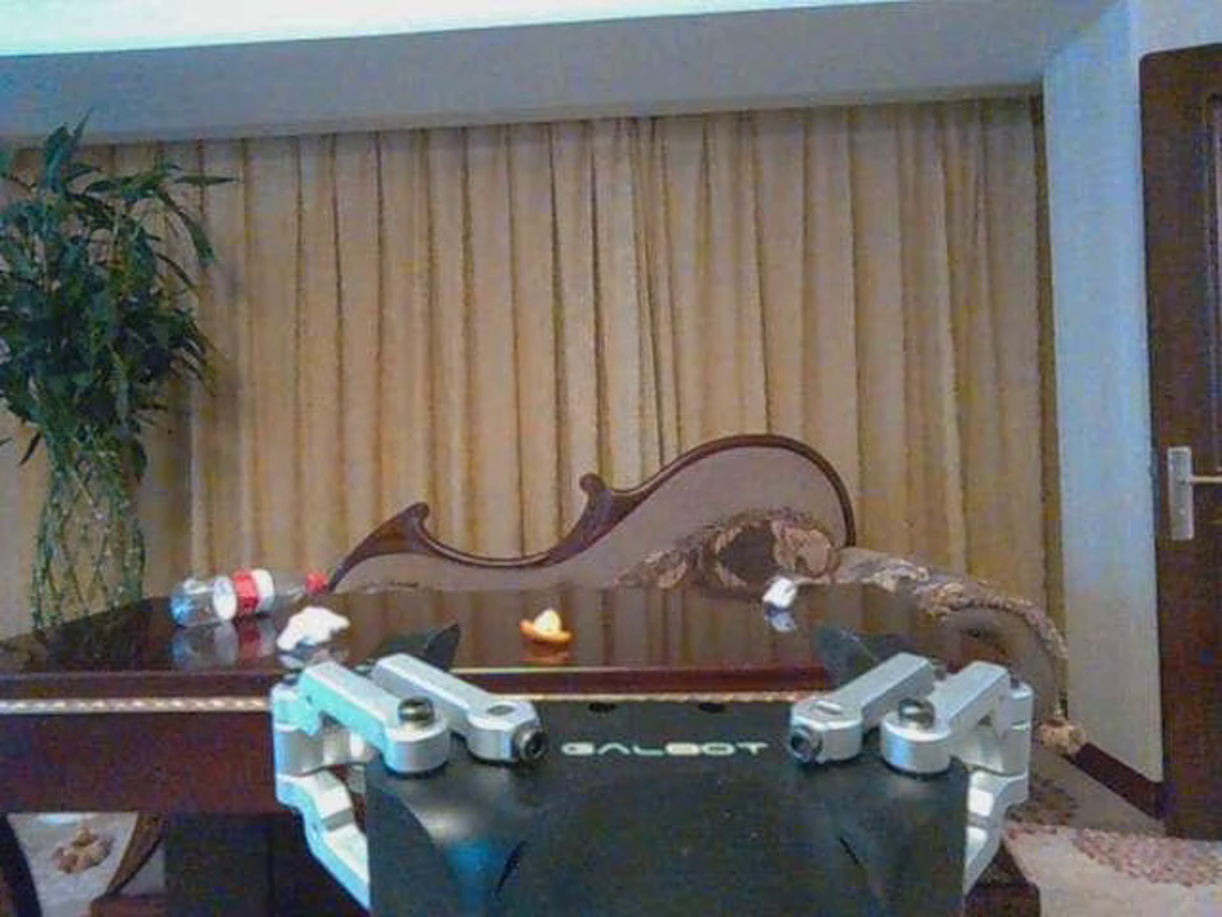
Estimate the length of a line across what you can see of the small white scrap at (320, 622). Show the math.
Physical size ≈ 7.3 cm
Opposite edges: (284, 631), (347, 617)
Size in the image = sqrt((347 - 284)^2 + (631 - 617)^2) = 65 px
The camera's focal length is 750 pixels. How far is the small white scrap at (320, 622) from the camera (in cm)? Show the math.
Distance = focal length * physical size / size in the image = 750 * 7.3 / 65 = 84.2 cm
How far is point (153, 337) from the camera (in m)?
2.326
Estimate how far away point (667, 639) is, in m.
0.876
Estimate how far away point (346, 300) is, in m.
2.960
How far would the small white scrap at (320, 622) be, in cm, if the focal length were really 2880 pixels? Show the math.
Distance = focal length * physical size / size in the image = 2880 * 7.3 / 65 = 323.4 cm
